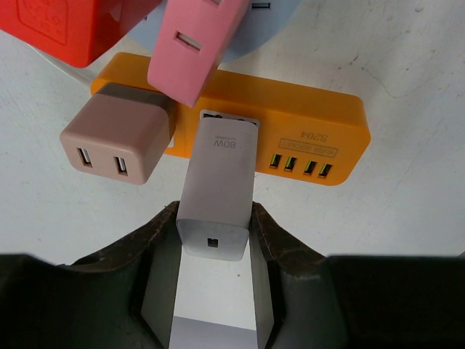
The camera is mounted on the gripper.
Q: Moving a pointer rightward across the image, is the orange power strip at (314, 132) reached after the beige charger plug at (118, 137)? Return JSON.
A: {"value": "yes"}
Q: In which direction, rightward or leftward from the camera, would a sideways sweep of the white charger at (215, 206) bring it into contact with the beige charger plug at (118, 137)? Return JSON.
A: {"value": "leftward"}
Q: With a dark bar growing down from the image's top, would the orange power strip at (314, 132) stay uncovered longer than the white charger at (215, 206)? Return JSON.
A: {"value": "no"}
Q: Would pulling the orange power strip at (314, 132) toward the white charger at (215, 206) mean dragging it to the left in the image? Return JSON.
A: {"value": "yes"}
